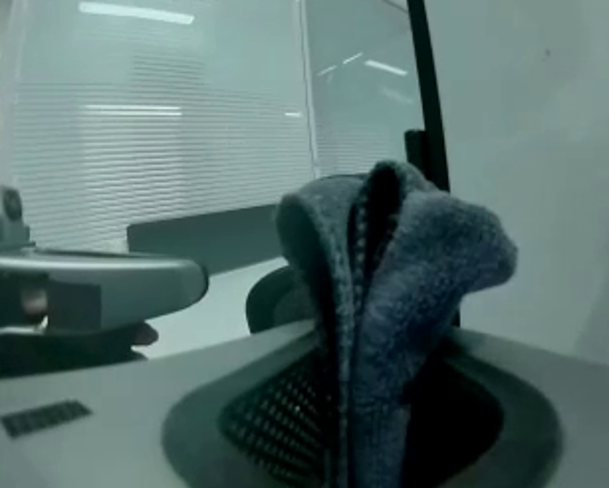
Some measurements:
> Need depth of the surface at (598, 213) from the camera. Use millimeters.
155 mm
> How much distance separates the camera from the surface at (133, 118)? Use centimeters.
102.1 cm
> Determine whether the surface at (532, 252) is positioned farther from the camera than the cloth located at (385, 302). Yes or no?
yes
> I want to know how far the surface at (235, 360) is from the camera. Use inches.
3.1 in
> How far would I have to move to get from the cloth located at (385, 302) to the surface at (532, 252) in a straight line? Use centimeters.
21.3 cm
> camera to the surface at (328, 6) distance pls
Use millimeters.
1404 mm
